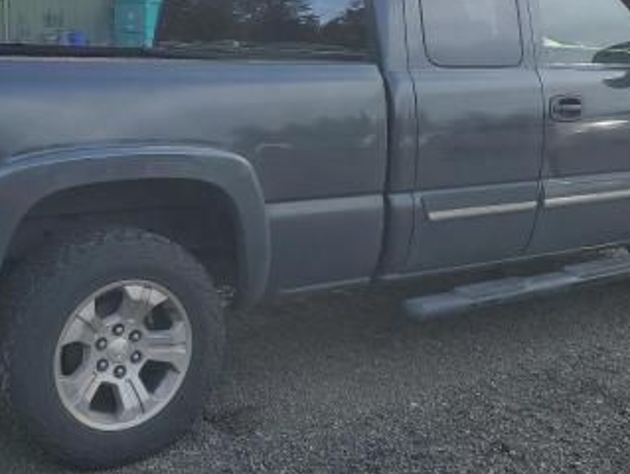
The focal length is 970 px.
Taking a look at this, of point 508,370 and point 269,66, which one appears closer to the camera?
point 269,66

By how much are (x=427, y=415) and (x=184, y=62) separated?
5.63 ft

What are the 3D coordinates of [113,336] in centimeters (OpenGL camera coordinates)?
(-70, -35, -334)

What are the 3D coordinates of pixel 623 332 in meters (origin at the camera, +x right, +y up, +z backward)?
(1.56, -0.49, -5.09)

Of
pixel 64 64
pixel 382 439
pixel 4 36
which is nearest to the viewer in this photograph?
pixel 64 64

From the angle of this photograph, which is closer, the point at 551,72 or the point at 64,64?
the point at 64,64

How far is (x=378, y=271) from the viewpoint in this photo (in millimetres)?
4069

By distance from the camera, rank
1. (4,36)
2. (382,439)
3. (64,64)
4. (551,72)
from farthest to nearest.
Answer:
(4,36) → (551,72) → (382,439) → (64,64)

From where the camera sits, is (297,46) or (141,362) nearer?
(141,362)

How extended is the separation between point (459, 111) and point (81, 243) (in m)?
1.72

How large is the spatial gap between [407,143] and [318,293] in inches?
27.7

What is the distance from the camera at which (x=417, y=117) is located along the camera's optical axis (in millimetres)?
3951

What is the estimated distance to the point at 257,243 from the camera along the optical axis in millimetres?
3577

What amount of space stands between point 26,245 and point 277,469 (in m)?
1.19

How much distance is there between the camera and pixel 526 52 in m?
4.42

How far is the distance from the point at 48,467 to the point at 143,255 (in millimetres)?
818

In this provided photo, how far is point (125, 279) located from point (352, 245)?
1.01 metres

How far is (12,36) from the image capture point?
76.7 ft

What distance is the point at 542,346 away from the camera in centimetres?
485

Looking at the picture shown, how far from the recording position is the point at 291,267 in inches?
148

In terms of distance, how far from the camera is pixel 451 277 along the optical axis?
5359mm

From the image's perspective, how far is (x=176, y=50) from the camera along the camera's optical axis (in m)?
4.78

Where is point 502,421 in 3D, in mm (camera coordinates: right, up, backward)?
(742, -734, -3950)
